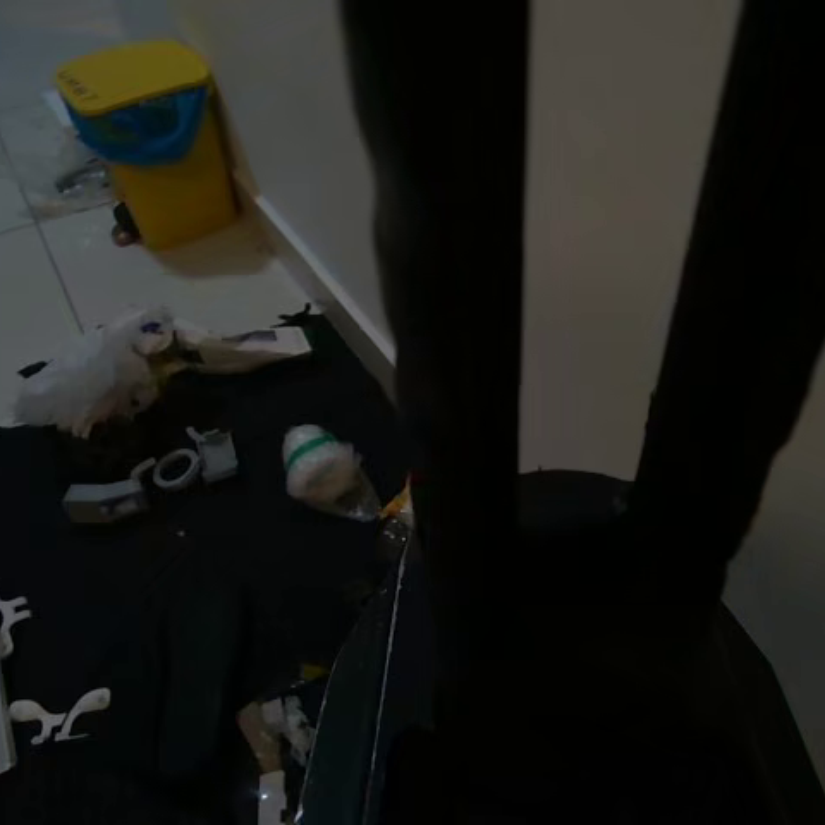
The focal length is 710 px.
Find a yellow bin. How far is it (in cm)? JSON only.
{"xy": [109, 102], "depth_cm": 97.8}
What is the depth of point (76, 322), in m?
1.029
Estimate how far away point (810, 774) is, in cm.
7.5
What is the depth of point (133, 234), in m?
1.162
